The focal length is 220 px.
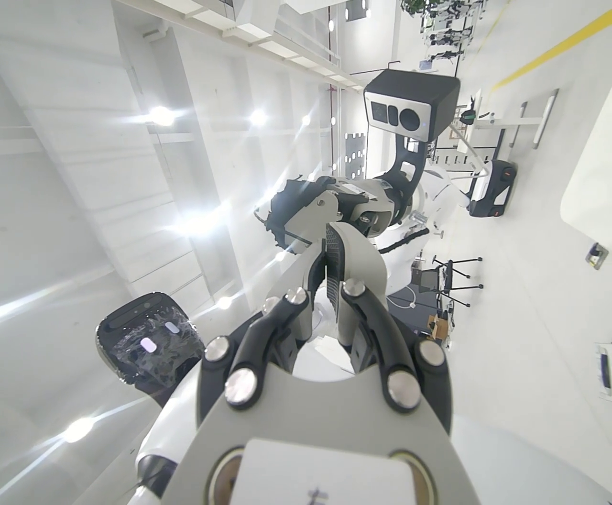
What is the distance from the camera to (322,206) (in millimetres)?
156

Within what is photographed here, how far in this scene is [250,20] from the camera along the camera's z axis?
4.132m

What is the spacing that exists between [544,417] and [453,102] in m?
2.202

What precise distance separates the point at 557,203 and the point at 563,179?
0.185 meters

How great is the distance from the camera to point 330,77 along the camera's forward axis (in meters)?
7.505

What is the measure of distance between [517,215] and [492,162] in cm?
65.5

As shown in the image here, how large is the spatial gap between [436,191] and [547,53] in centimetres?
327.5

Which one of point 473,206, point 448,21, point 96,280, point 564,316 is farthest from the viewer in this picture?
point 448,21

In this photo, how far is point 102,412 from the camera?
365.4cm

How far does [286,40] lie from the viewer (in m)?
5.343

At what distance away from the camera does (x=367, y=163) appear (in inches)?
323.15

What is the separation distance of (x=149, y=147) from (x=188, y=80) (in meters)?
1.513

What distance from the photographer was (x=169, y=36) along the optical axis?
391.0cm

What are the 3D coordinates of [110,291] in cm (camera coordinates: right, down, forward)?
(-363.9, 94.1, 362.5)

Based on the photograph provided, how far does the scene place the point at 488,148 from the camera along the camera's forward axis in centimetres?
303.2

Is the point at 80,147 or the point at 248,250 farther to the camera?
the point at 248,250

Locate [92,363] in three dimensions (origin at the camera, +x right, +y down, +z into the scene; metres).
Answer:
(-3.839, 2.100, 3.513)

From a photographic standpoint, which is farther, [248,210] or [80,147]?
[248,210]

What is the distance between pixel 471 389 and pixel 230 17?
7353 mm

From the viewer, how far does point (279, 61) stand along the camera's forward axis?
5.917m

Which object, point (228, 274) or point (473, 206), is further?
point (228, 274)

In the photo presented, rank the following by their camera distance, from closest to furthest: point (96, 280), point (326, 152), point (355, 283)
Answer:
point (355, 283) → point (96, 280) → point (326, 152)

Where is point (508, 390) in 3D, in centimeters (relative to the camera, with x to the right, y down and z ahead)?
(158.0, 133.3, 183.6)
